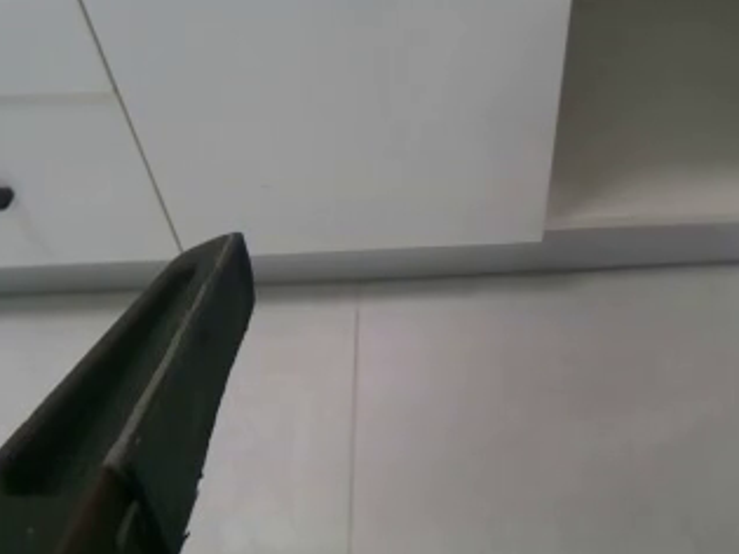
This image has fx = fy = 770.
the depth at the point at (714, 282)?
36.3 in.

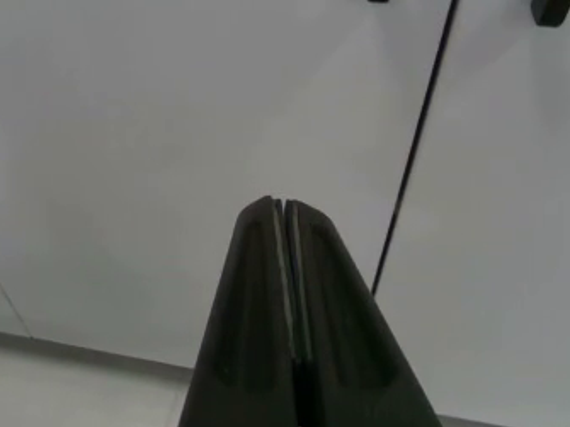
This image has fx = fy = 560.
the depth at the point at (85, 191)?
18.1 in.

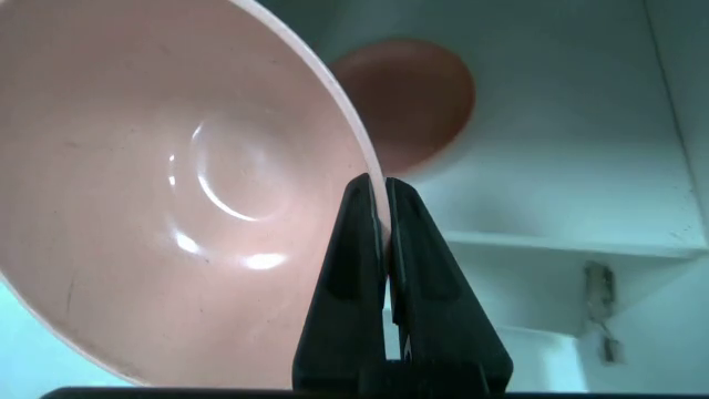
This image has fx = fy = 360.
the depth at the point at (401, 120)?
13.8 in.

